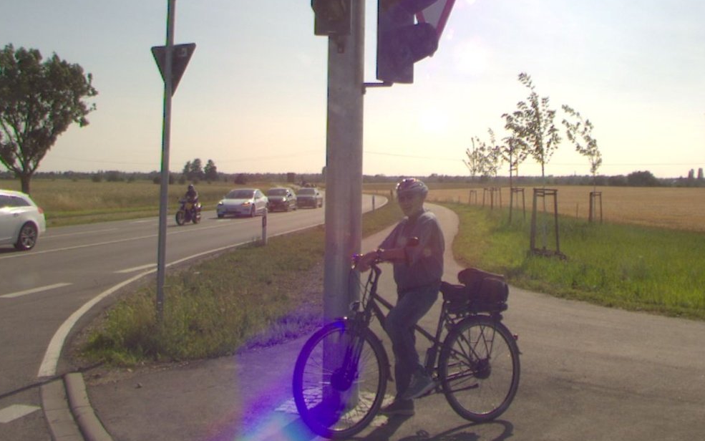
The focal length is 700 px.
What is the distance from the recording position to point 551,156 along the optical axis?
1928 cm

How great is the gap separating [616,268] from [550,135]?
174 inches

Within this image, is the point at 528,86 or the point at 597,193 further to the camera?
the point at 597,193

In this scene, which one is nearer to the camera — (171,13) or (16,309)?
(171,13)

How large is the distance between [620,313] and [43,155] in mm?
40469

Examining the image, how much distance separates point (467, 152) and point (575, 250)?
47.4 meters

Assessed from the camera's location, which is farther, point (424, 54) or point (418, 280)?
point (424, 54)

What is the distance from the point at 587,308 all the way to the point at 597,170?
28860 mm

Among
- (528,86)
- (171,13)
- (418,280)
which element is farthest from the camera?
(528,86)

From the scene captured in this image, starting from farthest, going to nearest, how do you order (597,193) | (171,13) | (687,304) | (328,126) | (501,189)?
1. (501,189)
2. (597,193)
3. (687,304)
4. (171,13)
5. (328,126)

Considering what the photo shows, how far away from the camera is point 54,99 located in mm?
39651

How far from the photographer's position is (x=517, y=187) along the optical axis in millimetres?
32051

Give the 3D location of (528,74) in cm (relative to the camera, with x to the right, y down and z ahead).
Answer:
(490, -391, 1914)

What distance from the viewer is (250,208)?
36112 mm

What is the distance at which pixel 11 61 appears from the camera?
3900cm

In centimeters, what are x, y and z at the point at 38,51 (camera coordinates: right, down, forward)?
(-1787, -931, 4028)

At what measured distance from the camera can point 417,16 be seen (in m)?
5.27

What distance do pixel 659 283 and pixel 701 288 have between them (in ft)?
2.51

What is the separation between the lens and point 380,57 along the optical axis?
4942mm

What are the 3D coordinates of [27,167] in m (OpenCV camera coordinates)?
(-19.25, -3.04, 42.44)

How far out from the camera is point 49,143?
43534 mm

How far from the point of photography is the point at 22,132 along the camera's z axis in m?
43.2

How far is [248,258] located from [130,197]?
148 feet
